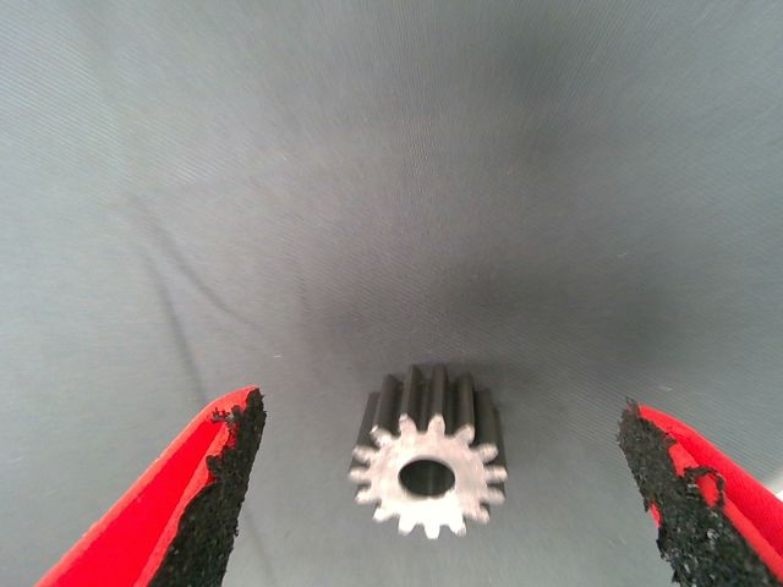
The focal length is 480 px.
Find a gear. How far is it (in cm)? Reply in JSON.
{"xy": [428, 451], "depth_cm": 12.7}
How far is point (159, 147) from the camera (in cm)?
12.7
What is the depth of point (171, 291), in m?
0.14
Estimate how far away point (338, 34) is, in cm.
11.2
